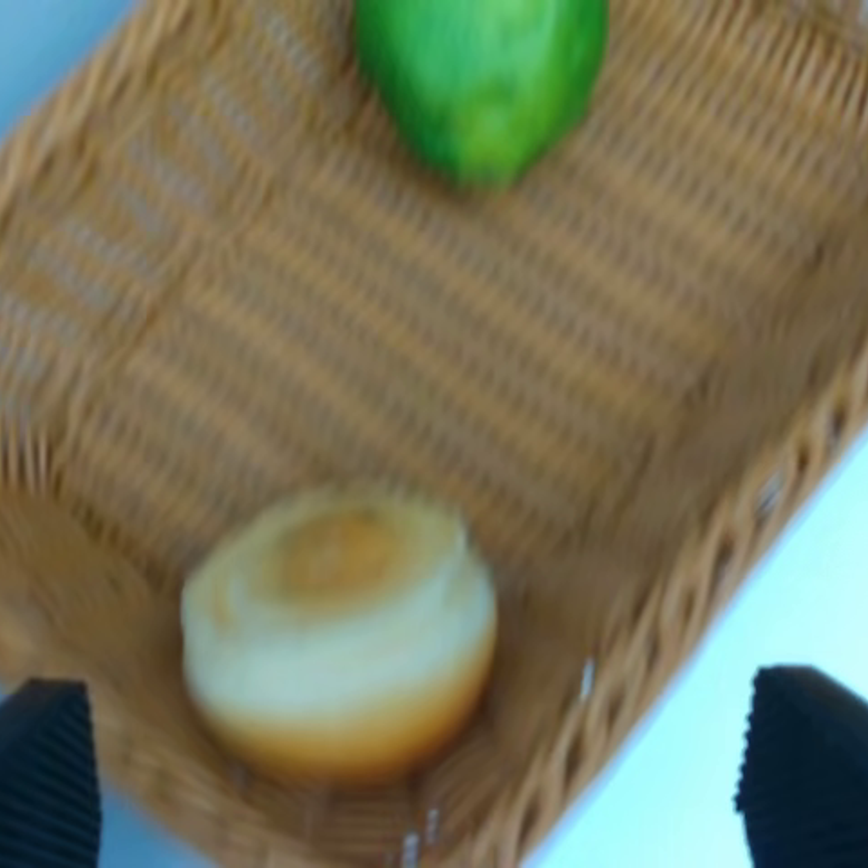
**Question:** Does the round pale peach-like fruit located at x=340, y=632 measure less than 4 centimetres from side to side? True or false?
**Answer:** False.

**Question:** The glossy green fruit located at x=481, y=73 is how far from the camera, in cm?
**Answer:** The glossy green fruit located at x=481, y=73 sits about 25.1 centimetres away.

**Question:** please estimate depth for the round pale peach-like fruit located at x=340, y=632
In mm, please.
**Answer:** Around 228 millimetres.

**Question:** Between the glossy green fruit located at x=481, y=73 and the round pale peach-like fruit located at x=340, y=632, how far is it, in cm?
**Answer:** ~12.9 centimetres

